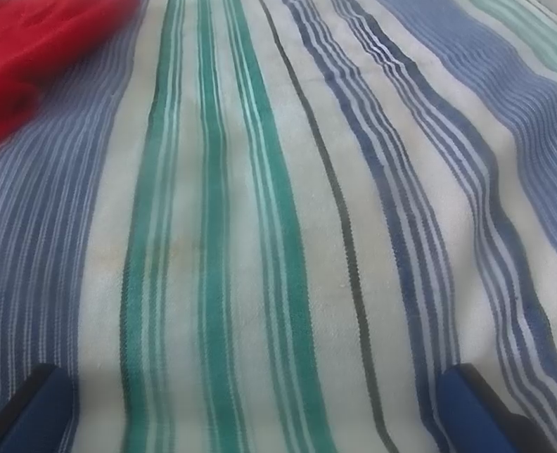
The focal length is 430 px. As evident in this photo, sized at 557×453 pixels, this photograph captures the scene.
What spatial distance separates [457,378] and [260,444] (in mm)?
42

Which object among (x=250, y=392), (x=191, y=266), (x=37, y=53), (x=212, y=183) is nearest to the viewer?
(x=250, y=392)

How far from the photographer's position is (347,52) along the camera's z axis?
0.640 feet

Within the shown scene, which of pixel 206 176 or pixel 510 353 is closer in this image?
pixel 510 353

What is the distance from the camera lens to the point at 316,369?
3.46 inches

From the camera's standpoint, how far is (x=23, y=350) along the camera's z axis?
89 millimetres

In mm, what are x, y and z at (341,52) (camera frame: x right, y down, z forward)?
(31, -83, 194)

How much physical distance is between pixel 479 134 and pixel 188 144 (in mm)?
105

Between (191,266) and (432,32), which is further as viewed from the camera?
(432,32)

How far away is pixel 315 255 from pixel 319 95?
8.3 centimetres

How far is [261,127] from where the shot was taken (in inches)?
6.01

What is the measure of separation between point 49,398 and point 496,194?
0.134m

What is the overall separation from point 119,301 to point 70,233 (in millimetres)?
30

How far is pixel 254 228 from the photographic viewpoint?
117 millimetres

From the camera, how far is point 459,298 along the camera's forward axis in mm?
100

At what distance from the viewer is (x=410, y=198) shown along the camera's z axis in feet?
0.402

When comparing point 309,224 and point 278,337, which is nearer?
point 278,337

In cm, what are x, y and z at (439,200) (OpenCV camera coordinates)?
(4.8, -0.8, 12.2)

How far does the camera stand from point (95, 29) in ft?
0.722

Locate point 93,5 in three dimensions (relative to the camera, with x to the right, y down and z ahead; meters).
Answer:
(-0.121, -0.150, 0.244)

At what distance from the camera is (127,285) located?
0.338ft

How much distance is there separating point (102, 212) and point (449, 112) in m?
0.130

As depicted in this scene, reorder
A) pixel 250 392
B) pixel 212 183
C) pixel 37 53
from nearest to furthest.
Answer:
1. pixel 250 392
2. pixel 212 183
3. pixel 37 53
